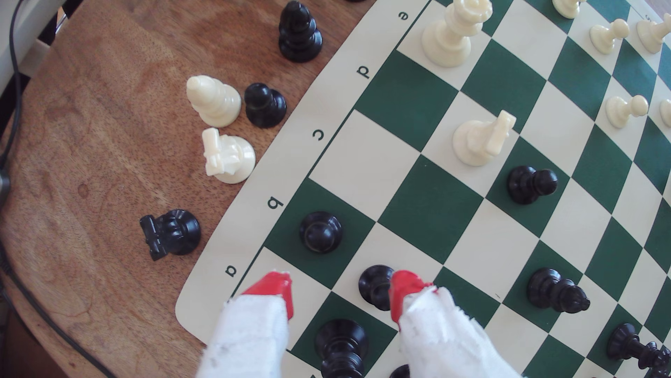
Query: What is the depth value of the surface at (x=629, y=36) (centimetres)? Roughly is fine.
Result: roughly 20 centimetres
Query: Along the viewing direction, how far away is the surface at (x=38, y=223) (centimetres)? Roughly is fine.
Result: roughly 18 centimetres
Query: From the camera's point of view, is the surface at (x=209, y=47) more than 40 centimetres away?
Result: no
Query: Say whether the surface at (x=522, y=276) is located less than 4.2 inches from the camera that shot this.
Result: no
